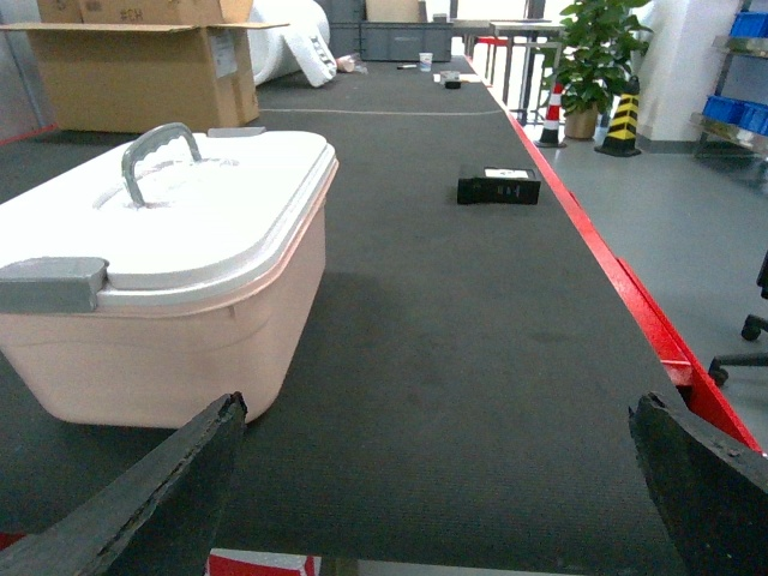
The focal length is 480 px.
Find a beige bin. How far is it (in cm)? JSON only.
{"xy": [159, 285], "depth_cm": 27.1}
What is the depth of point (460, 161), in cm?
104.4
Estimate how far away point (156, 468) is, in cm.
7.8
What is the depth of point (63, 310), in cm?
26.9
